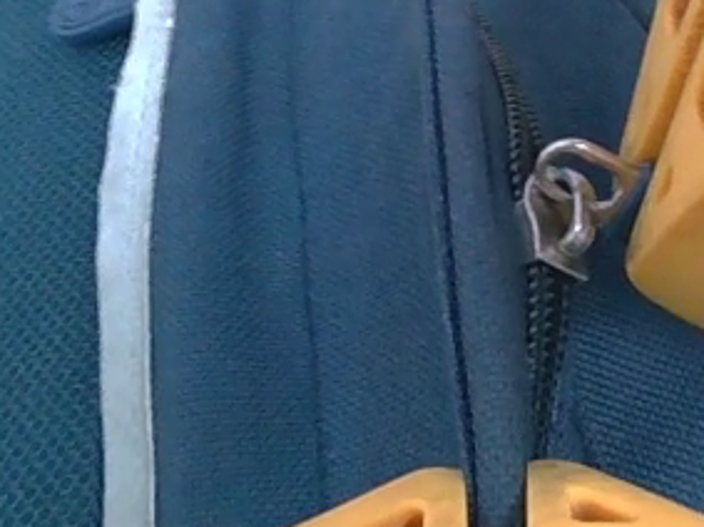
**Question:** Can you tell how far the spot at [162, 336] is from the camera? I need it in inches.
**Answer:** 5.5 in

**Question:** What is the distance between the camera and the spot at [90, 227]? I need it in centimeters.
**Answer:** 15.5 cm

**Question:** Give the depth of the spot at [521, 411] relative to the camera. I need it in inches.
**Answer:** 3.8 in

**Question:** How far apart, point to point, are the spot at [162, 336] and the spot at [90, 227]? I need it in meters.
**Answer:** 0.026 m

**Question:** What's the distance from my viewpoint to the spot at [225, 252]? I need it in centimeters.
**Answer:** 14.5 cm

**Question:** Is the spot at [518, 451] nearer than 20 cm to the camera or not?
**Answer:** yes

